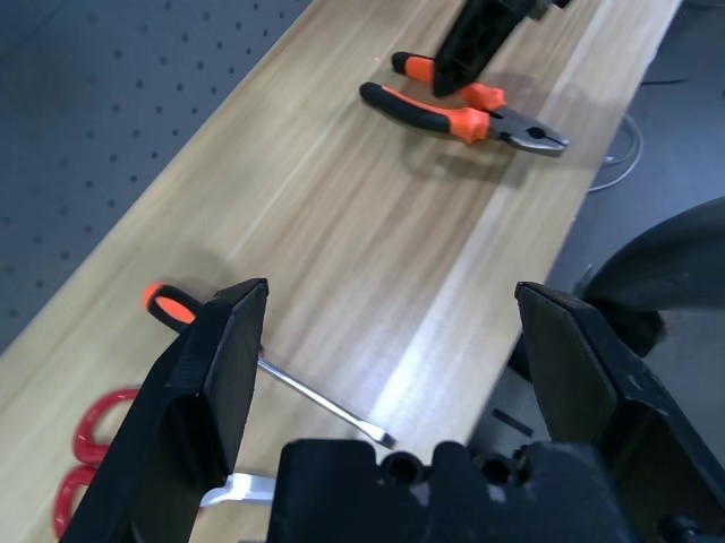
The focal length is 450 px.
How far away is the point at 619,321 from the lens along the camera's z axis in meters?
0.460

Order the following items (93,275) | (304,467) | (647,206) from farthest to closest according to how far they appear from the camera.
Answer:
(647,206)
(93,275)
(304,467)

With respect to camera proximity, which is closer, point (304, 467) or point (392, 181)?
point (304, 467)

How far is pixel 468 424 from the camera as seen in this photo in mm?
241

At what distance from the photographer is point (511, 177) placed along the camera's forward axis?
0.998 ft

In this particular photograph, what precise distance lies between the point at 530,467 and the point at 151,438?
0.058 m

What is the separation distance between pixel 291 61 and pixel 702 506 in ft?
1.291

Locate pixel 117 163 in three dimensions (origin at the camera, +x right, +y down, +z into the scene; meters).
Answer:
(-0.168, -0.075, 0.308)

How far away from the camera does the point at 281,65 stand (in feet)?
1.240

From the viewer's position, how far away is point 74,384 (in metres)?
0.282

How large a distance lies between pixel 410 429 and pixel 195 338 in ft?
0.586

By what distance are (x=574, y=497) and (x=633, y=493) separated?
33mm

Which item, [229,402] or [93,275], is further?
[93,275]

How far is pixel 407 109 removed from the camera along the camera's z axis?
1.064ft

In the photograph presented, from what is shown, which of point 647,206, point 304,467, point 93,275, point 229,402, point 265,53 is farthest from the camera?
point 647,206

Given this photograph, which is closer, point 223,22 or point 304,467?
point 304,467

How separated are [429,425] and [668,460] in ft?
0.596

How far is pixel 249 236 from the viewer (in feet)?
1.022

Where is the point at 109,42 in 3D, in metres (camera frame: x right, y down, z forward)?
(-0.152, -0.139, 0.270)

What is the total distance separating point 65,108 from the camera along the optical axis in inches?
10.42

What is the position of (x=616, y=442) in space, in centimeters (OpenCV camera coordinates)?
(4.7, 3.1, 8.1)

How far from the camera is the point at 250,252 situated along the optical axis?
0.306 metres

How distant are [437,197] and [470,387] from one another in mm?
129
